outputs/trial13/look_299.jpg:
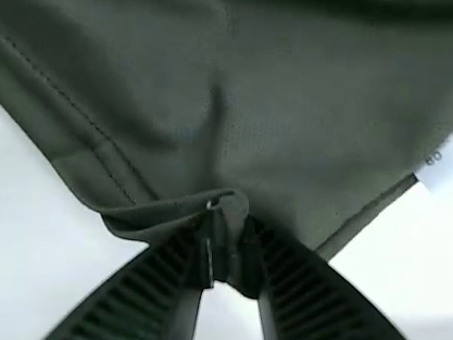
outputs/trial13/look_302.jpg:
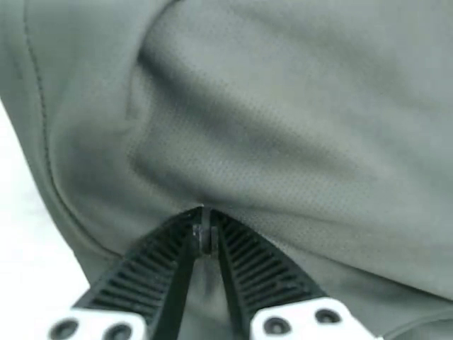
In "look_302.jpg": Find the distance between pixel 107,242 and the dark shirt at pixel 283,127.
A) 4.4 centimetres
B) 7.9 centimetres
B)
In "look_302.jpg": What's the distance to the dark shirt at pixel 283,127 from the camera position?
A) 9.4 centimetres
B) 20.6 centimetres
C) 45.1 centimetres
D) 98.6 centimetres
A)
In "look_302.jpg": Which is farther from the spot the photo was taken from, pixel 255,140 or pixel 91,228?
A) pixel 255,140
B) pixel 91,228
B)
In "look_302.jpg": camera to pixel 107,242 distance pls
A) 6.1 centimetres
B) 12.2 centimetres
B)
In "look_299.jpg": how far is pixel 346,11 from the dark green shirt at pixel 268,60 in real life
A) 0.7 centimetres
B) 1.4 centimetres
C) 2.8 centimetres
C)
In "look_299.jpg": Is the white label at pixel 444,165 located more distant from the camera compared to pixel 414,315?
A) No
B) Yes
A)
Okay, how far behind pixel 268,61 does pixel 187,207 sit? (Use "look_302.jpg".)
2.0 centimetres
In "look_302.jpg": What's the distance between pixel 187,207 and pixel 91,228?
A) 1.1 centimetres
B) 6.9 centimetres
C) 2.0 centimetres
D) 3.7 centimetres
D)
